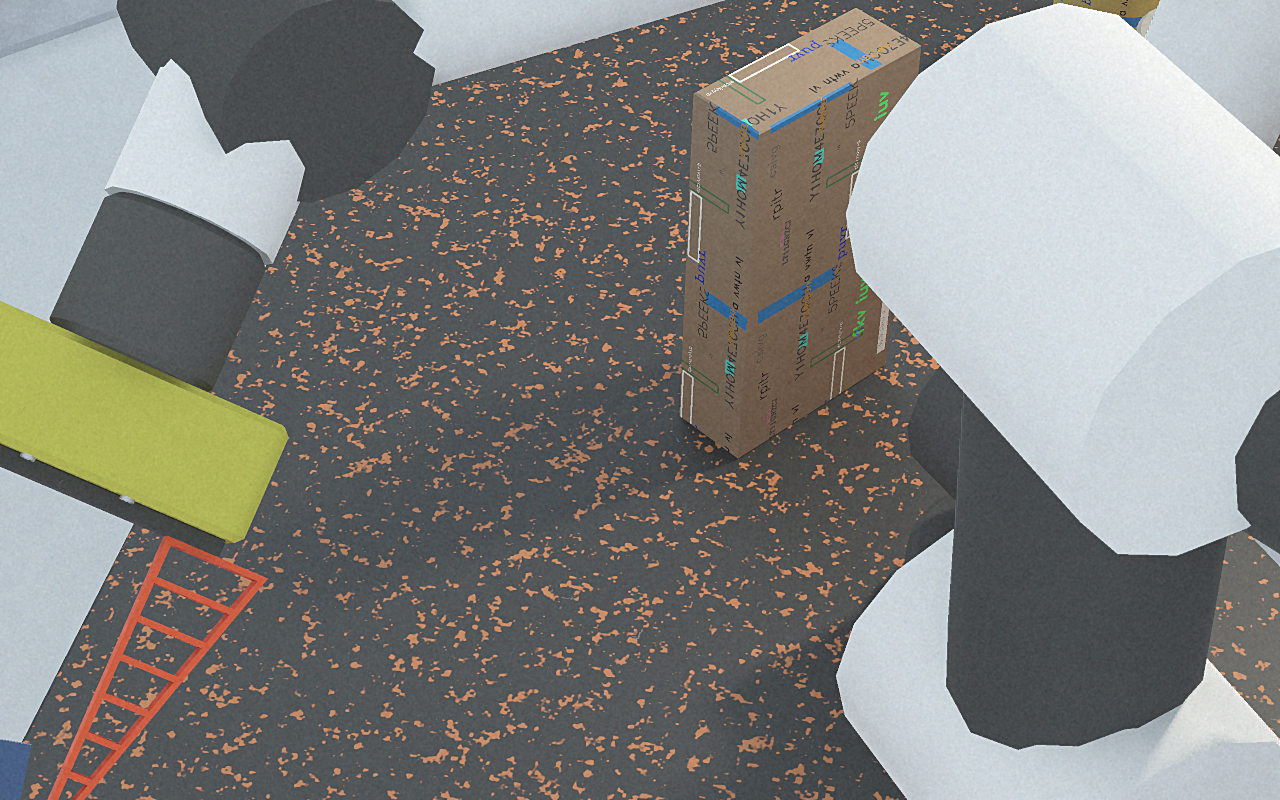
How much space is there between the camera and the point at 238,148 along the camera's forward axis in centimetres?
83.6

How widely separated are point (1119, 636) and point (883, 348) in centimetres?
45.4

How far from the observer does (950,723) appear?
2.754ft

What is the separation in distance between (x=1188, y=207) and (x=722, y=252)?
1.501ft

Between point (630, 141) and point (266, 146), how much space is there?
53.0 cm

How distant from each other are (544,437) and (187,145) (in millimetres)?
378

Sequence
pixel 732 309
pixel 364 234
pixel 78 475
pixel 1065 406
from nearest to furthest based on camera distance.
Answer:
pixel 1065 406, pixel 78 475, pixel 732 309, pixel 364 234

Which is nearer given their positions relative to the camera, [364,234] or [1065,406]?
[1065,406]

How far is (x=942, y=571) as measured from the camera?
0.862m

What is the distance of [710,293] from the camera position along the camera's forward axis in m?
1.133

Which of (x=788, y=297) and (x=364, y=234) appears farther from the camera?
(x=364, y=234)

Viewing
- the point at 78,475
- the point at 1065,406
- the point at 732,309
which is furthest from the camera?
the point at 732,309

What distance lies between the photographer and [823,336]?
3.850 ft

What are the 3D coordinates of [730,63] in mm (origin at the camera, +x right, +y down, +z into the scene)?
(49, -182, 1410)

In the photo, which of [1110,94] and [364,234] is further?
[364,234]

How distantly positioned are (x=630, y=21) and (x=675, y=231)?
0.433 meters

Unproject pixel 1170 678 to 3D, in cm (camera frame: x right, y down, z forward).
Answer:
(16.3, 8.6, 79.9)

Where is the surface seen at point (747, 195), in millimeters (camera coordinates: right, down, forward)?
(45, -85, 1080)

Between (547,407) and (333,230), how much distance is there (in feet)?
0.555

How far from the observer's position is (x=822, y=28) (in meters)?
1.113

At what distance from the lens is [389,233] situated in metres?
1.293

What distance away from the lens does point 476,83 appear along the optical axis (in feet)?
4.563

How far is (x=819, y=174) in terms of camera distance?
110.2cm
